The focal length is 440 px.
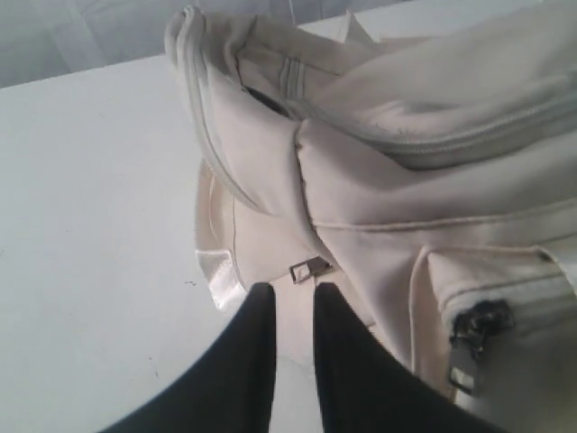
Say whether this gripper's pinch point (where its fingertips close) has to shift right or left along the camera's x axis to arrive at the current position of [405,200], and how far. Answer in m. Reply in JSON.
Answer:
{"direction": "right", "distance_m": 0.036}

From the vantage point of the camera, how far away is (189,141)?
473 mm

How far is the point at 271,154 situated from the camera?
15.8 centimetres

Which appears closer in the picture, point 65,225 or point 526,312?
point 526,312

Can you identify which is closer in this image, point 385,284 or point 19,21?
point 385,284

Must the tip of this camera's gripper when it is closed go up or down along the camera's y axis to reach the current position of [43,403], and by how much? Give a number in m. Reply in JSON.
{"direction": "down", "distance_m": 0.091}

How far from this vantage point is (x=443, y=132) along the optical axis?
168mm

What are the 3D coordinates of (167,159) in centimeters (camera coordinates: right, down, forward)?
(-12.2, -3.8, 45.4)

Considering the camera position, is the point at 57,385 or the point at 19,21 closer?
the point at 57,385

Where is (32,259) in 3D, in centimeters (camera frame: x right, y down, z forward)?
(-20.7, 5.1, 36.6)

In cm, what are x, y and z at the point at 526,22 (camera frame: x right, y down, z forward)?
(15.2, -11.1, 28.6)

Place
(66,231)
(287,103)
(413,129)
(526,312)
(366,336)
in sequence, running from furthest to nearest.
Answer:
(66,231) → (287,103) → (413,129) → (526,312) → (366,336)

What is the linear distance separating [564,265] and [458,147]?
5.3 cm

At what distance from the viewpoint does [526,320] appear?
0.421 feet

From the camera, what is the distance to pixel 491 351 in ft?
0.43

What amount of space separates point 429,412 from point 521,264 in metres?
0.09

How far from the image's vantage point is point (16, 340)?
0.30 metres

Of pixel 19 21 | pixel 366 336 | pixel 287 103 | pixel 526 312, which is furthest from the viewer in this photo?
pixel 19 21

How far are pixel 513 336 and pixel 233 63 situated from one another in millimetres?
226

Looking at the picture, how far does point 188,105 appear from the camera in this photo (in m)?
0.20

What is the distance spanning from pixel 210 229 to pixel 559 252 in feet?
0.82

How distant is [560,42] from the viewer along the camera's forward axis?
273 mm

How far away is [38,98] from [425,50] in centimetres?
54.4

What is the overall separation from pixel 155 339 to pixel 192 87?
171mm

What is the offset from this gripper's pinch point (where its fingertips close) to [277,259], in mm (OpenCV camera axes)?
(-9, 12, 189)

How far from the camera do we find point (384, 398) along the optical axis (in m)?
0.07

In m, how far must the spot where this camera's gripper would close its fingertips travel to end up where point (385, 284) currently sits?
0.04
